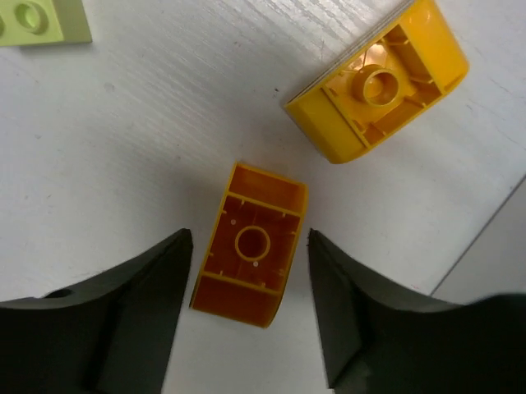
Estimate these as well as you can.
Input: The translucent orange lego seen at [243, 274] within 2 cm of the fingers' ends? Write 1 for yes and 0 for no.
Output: 0
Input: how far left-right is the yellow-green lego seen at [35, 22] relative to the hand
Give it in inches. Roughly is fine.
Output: left: 3 in
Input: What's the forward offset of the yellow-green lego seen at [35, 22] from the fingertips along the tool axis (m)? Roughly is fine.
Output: 0.03 m
